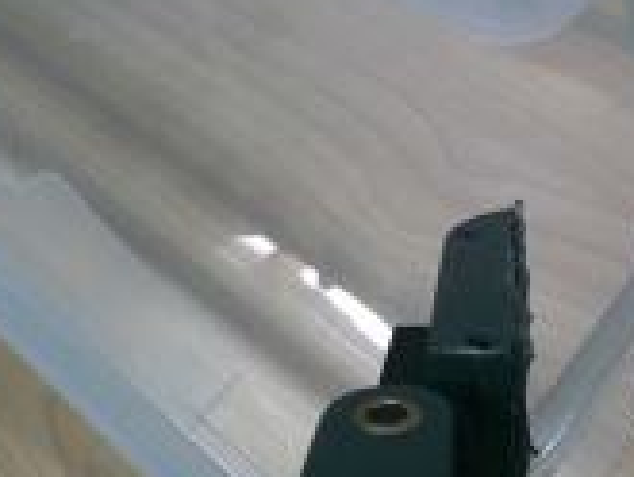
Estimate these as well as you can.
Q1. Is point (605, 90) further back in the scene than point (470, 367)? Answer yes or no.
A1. yes

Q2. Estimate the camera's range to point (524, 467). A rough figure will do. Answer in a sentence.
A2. Point (524, 467) is at a depth of 79 mm.

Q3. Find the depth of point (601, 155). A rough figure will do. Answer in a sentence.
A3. The estimated depth of point (601, 155) from the camera is 234 mm.

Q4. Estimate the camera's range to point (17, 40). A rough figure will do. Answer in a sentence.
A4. The estimated depth of point (17, 40) from the camera is 329 mm.

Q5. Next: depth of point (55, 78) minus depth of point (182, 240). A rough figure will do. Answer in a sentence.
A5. Point (55, 78) is more remote from the camera than point (182, 240) by 53 mm.

